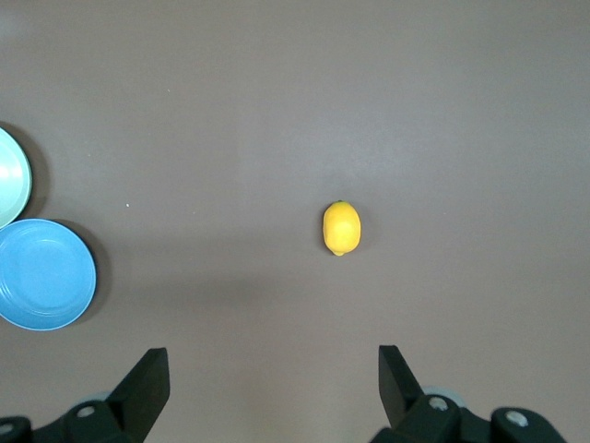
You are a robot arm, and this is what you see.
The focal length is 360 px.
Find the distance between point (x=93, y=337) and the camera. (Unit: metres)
0.648 m
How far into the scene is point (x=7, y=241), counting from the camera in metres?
0.610 m
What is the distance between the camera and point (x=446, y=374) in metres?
0.660 m
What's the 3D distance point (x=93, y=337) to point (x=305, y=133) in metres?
0.532 m
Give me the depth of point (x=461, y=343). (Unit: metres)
0.653 m
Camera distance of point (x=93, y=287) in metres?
0.612 m
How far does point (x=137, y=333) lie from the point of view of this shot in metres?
0.648 m
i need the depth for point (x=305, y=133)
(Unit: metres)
0.611 m
